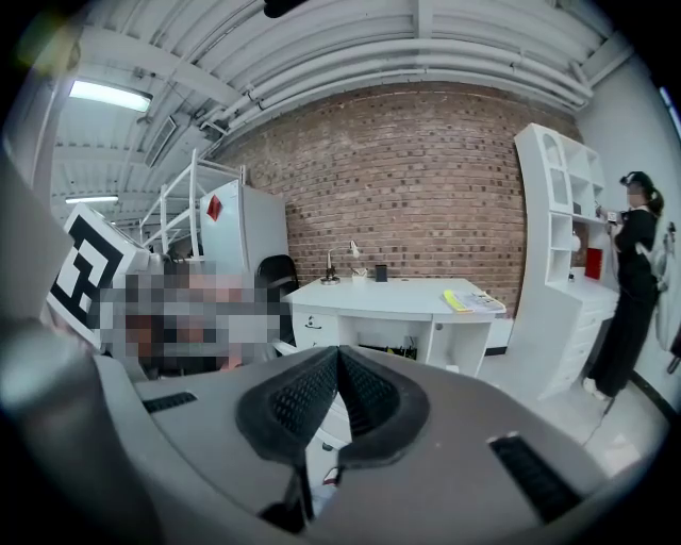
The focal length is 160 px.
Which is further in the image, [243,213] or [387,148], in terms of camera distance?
[387,148]

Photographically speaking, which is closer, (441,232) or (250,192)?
(250,192)

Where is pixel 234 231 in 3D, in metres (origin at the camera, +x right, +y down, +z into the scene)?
(-0.703, -0.242, 0.935)

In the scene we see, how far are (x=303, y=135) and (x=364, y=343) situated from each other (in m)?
2.051

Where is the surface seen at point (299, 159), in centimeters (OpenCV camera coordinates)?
(-39.8, -103.9, 133.7)

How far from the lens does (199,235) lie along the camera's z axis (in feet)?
3.759

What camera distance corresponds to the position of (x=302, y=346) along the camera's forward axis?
1006 millimetres

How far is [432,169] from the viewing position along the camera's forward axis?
103.3 cm

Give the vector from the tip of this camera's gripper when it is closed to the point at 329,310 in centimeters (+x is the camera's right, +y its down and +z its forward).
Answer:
(-6.1, 18.4, 78.2)

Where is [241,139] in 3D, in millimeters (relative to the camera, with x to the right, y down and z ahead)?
(-1268, -1623, 1514)

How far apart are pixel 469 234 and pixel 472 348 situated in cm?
81.9

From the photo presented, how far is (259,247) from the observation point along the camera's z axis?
1.096 metres

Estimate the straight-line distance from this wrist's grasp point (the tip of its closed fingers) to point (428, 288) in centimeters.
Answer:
99.9

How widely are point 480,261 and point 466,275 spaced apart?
0.159 metres

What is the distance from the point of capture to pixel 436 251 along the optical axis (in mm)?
1141

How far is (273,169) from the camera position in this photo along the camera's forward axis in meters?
1.439

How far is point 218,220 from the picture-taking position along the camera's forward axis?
3.155 ft

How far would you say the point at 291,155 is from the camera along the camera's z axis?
1.355 metres

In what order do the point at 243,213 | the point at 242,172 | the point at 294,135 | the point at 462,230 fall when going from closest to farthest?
the point at 243,213, the point at 462,230, the point at 294,135, the point at 242,172

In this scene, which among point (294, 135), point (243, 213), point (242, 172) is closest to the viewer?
point (243, 213)

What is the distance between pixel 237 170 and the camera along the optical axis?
1.439m

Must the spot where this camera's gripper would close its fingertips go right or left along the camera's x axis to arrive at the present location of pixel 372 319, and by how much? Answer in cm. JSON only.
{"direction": "right", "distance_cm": 26.2}

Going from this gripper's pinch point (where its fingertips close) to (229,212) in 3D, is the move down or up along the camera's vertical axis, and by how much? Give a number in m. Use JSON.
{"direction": "up", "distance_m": 0.428}

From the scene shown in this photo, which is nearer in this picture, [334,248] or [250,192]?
[250,192]

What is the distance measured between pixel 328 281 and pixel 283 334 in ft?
1.793

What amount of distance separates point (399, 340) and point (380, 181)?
1.313 m

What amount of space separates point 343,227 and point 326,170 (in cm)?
53.2
